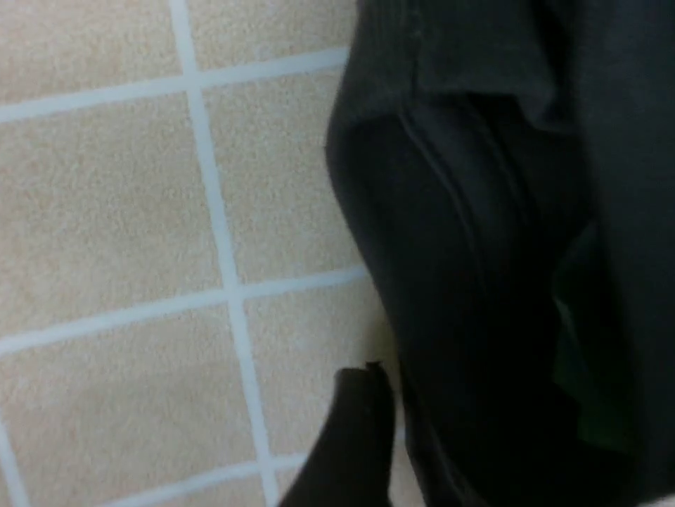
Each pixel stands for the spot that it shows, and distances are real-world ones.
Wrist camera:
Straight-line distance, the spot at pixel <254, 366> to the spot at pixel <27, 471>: 47 mm.
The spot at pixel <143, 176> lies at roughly 106 mm from the camera.
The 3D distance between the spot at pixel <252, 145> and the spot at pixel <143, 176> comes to 20 mm.
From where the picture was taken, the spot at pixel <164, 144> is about 106 mm away.
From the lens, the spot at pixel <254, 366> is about 122 mm away.
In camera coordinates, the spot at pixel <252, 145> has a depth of 111 mm.
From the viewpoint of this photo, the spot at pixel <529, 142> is 116 mm away.
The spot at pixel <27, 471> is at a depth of 118 mm.
